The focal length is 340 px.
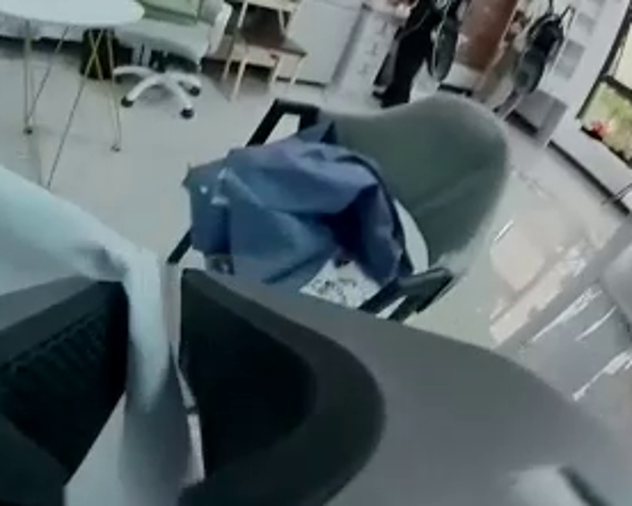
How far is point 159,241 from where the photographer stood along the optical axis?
114.5 cm

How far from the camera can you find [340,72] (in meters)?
2.666

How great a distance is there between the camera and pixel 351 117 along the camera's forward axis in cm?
81.2

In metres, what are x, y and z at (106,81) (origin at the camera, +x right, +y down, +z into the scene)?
(-1.100, -0.890, 1.487)

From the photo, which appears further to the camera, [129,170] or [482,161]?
[129,170]

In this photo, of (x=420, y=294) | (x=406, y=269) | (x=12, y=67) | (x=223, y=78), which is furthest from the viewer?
(x=223, y=78)

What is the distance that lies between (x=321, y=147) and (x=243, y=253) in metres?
0.237

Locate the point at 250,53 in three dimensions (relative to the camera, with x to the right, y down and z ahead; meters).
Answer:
(-0.359, -1.299, 2.065)

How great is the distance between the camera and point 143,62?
1718mm

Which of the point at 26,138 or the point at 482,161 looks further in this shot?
the point at 26,138

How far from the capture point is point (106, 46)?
142.1 centimetres

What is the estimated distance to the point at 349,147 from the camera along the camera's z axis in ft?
2.702

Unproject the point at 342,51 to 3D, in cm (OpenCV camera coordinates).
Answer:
(29.9, -147.3, 247.5)

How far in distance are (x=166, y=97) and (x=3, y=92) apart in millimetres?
895

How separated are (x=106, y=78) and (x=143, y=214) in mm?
1016

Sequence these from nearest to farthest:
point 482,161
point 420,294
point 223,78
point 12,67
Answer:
point 420,294 < point 482,161 < point 12,67 < point 223,78

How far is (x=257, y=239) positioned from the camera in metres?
0.589

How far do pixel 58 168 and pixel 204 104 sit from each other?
981 mm

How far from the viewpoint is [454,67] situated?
4039mm

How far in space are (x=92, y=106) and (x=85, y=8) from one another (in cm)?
83.2

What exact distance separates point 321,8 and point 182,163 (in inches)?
61.77

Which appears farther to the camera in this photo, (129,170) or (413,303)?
(129,170)

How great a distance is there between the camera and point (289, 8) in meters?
1.898
